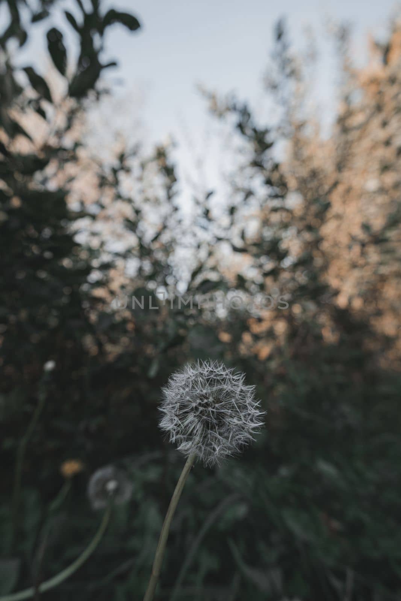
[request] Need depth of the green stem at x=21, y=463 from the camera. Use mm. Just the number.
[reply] 295
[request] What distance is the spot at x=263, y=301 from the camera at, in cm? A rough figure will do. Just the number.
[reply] 37
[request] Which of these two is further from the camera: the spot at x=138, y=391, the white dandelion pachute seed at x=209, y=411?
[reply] spot at x=138, y=391
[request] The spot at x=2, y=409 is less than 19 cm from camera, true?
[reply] no
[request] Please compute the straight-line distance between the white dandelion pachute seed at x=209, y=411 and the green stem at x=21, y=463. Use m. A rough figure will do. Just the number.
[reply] 0.21
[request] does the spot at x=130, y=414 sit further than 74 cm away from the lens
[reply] no
